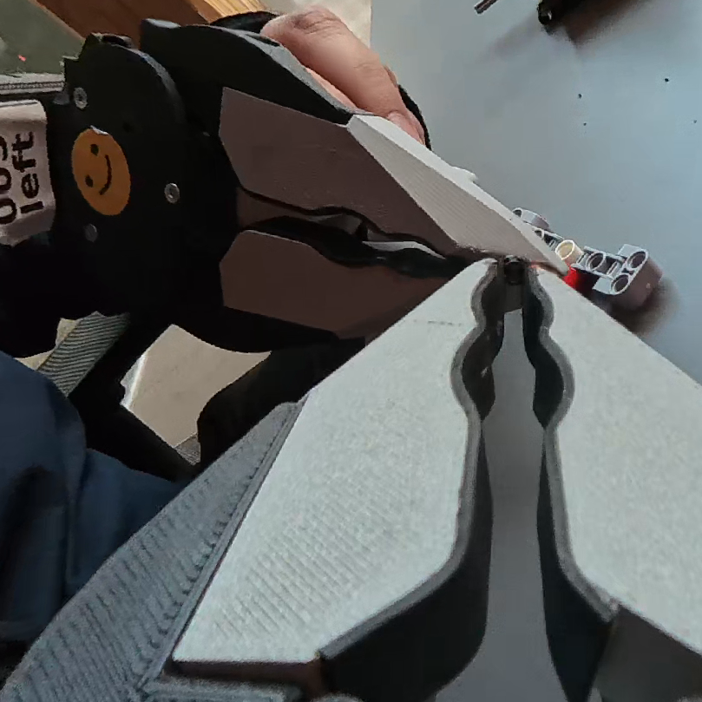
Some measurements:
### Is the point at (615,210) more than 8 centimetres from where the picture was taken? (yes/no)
Yes.

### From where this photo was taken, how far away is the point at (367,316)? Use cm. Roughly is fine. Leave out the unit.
19

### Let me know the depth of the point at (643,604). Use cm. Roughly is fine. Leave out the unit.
6

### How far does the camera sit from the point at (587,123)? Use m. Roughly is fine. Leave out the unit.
0.25

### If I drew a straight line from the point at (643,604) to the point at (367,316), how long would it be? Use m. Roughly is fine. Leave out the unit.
0.13

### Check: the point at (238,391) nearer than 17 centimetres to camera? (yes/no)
No.

